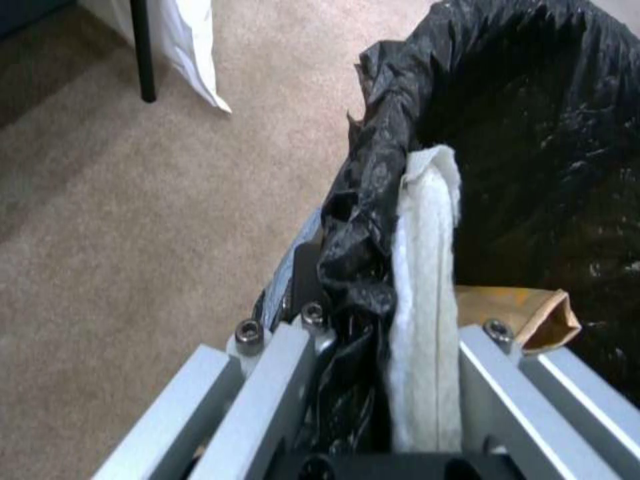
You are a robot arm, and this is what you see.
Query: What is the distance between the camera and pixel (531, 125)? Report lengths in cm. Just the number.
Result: 16.7
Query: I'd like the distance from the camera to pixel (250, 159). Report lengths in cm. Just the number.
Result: 61.1
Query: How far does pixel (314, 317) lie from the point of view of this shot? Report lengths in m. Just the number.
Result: 0.096
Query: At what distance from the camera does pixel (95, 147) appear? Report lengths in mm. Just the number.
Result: 527
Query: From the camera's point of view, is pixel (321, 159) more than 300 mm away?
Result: Yes.
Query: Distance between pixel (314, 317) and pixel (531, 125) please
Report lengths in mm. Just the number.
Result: 144
